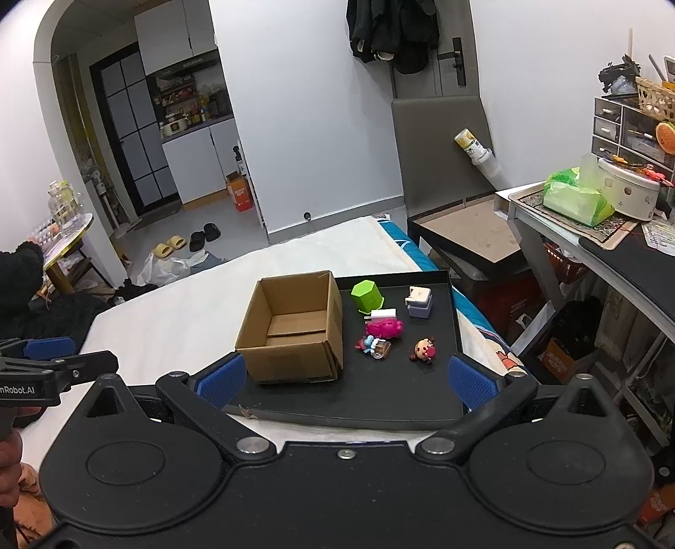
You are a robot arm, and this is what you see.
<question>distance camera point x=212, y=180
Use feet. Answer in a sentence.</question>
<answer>Point x=212, y=180 has a depth from the camera of 8.6 ft.</answer>
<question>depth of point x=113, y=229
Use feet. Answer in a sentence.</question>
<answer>The distance between the lens and point x=113, y=229 is 8.7 ft.</answer>
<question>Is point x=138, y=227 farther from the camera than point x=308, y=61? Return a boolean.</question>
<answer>true</answer>
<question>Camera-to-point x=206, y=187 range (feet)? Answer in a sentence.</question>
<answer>Relative to the camera, point x=206, y=187 sits at a depth of 8.7 ft.</answer>
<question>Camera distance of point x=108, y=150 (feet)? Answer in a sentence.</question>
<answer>The distance from the camera to point x=108, y=150 is 8.0 ft.</answer>
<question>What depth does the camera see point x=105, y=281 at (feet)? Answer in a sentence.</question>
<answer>The camera depth at point x=105, y=281 is 5.3 ft.</answer>
